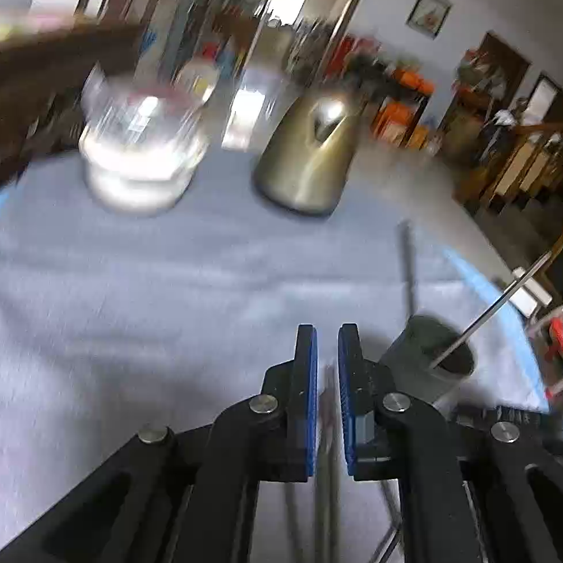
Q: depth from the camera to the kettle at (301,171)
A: Estimated at 560 millimetres.
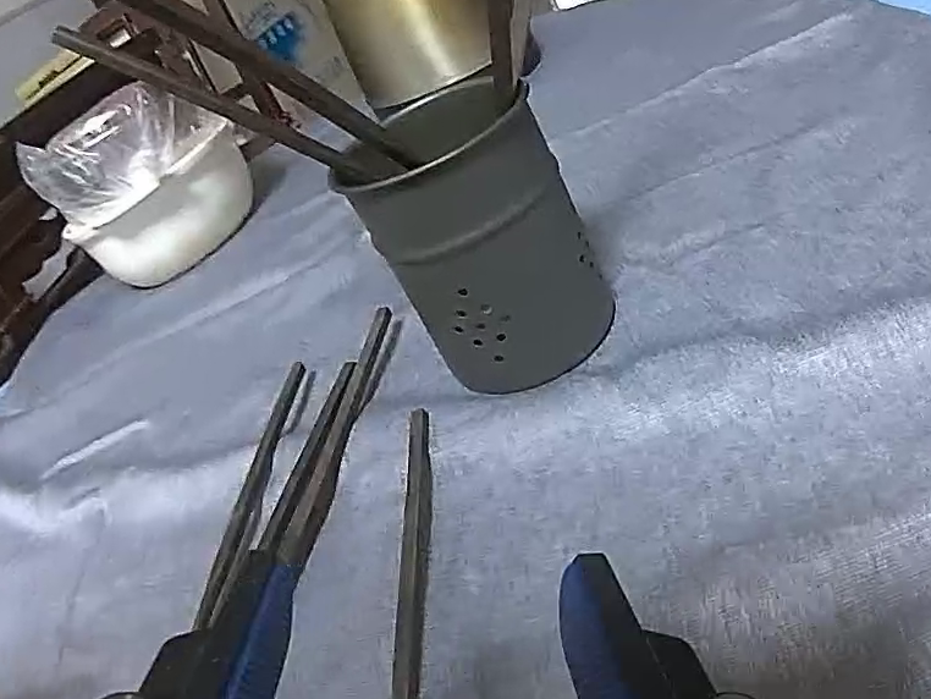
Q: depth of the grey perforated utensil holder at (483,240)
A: Estimated at 245 millimetres.
